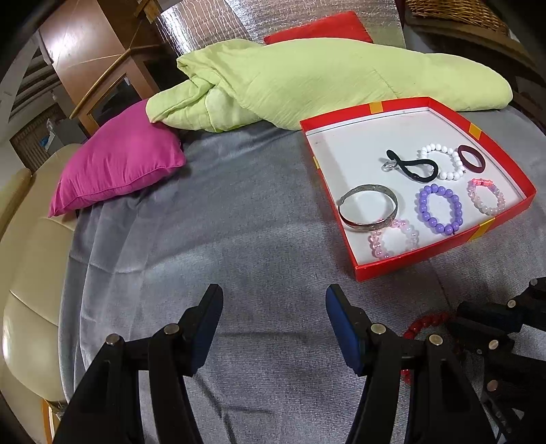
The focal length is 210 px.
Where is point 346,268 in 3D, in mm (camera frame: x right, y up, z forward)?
(65, -30, 176)

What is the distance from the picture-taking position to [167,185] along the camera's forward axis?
42.5 cm

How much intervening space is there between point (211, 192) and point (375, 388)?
1.114 feet

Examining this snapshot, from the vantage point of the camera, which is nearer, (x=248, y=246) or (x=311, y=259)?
(x=311, y=259)

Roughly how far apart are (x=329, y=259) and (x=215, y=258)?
0.413ft

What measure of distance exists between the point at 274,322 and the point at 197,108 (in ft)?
1.221

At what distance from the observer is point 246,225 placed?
9.76 inches

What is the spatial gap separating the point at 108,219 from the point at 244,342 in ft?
1.383

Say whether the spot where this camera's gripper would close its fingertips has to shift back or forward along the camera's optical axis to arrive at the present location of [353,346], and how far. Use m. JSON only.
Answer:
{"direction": "back", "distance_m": 0.057}

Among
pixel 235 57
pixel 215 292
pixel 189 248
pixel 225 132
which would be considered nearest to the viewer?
pixel 215 292

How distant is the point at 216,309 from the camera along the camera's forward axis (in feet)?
0.338

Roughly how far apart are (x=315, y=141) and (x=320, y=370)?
0.300 m

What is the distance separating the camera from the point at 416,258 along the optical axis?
5.60 inches

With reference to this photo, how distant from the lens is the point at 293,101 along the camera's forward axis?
0.968ft

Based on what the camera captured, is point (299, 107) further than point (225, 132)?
No

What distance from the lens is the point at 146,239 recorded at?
1.089ft

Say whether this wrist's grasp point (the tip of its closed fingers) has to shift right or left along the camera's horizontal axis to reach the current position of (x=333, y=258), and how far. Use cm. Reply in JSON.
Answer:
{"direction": "right", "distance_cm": 5.6}

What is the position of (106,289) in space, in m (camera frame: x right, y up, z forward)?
(-0.321, -0.106, 0.300)

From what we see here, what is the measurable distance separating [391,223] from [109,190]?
0.513m

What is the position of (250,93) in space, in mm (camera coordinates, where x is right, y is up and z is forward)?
(-35, 227, 281)

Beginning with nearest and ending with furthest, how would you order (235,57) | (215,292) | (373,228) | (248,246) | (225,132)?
1. (215,292)
2. (373,228)
3. (248,246)
4. (235,57)
5. (225,132)

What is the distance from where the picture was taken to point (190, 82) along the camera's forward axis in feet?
1.040

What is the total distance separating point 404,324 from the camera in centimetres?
12.7

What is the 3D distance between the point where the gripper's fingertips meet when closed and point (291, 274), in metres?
0.063

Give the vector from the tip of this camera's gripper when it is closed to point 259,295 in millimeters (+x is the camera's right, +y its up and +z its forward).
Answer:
(-12, -23, 58)

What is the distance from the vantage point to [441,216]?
0.517ft

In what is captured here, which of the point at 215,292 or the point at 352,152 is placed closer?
the point at 215,292
